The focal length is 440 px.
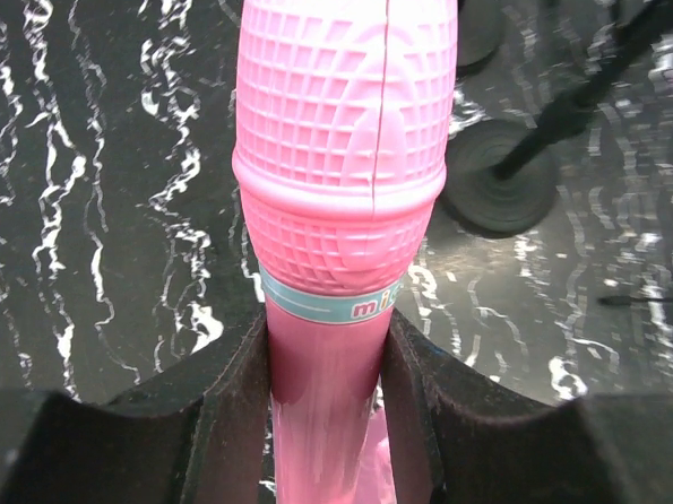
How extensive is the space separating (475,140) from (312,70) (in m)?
0.359

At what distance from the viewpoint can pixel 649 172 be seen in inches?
16.17

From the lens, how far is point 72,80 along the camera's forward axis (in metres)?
0.426

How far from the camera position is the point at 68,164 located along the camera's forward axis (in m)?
0.412

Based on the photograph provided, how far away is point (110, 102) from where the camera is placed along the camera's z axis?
42.3 cm

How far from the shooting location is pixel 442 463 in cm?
6.8

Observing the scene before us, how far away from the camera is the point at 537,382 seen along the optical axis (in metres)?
0.379

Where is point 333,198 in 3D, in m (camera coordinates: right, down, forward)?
(-0.001, -0.010, 0.080)

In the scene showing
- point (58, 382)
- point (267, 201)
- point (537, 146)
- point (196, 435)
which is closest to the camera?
point (196, 435)

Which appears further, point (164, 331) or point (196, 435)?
point (164, 331)

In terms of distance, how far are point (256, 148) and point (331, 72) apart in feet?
0.066

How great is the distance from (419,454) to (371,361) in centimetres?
3.7

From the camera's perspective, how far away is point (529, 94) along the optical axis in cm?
42.4

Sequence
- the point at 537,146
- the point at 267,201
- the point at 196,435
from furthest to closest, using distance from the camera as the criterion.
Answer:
the point at 537,146
the point at 267,201
the point at 196,435

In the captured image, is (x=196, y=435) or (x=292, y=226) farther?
(x=292, y=226)

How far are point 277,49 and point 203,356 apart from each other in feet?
0.206

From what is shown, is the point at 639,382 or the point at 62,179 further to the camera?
the point at 62,179

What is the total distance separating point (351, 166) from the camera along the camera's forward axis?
3.04 inches

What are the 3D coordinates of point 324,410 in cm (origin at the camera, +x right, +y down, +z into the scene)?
(-0.3, 4.4, 12.1)

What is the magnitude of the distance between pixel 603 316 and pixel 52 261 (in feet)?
1.629

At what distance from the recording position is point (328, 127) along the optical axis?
0.074 metres

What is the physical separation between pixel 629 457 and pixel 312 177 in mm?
60

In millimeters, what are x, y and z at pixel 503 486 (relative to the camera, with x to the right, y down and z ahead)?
(20, 28, 52)
